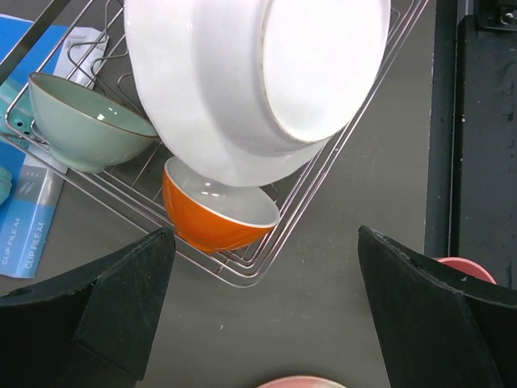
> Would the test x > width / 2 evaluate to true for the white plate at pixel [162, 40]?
No
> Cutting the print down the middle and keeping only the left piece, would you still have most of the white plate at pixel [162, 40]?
Yes
